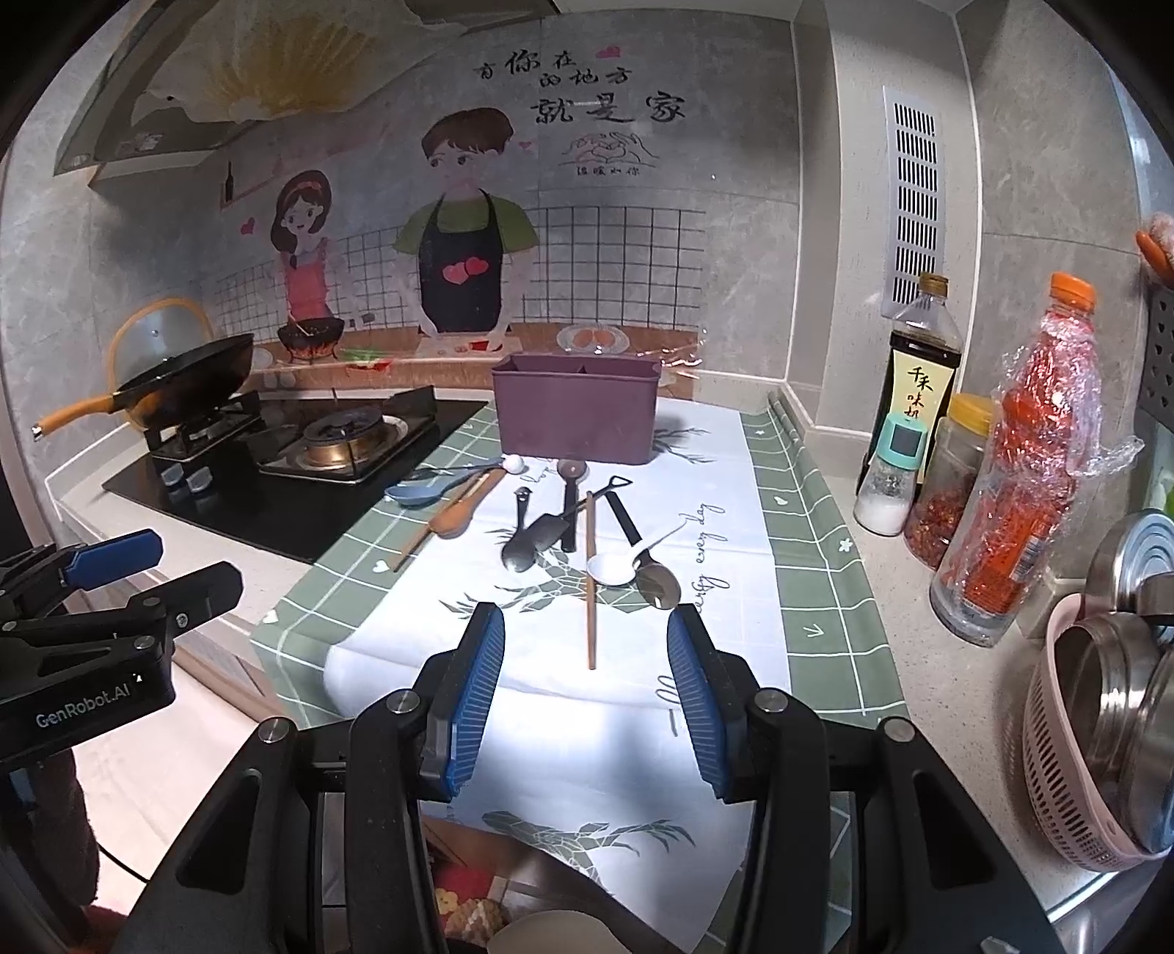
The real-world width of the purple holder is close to 18.3 centimeters.
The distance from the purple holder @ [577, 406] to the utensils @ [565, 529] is 15.7 centimeters.
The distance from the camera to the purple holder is 48.9 centimeters.
